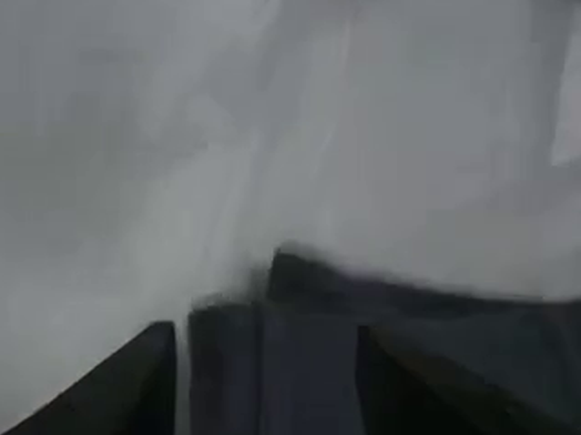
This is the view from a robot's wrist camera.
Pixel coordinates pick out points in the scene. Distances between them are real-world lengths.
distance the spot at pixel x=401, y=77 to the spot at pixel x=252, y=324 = 6.8 inches
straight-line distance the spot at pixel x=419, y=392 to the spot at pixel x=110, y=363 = 1.7 inches
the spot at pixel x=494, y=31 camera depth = 15.4 inches
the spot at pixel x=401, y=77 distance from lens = 13.0 inches
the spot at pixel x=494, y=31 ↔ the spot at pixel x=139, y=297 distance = 11.6 inches
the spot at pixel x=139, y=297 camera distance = 8.3 inches
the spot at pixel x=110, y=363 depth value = 3.3 inches
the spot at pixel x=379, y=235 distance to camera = 11.1 inches
